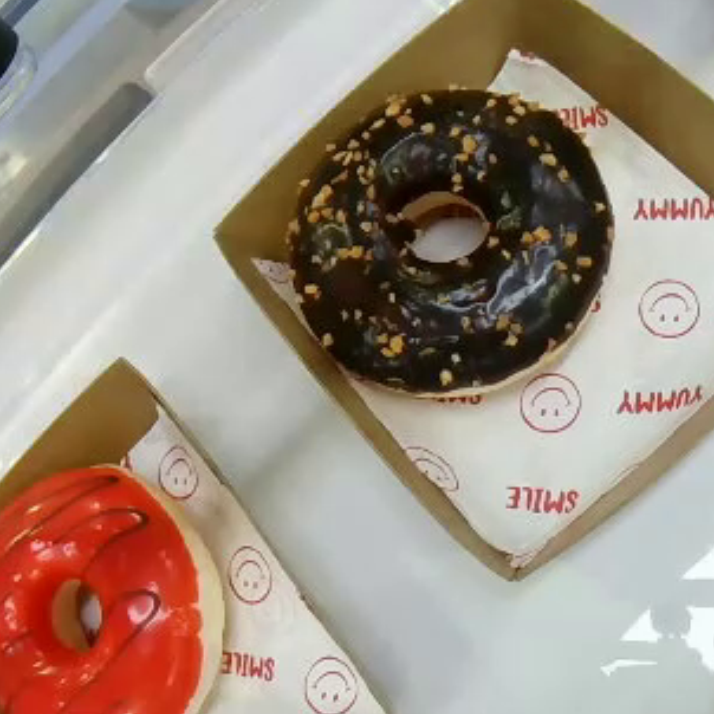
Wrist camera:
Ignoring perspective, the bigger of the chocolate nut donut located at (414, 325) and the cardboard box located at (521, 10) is the cardboard box.
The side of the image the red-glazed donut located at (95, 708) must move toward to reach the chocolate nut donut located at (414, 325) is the right.
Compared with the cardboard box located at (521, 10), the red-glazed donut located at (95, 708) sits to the left in the photo.
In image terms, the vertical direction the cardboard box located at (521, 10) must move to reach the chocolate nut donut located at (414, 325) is down.
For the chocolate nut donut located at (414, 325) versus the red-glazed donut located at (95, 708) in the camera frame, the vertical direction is up.
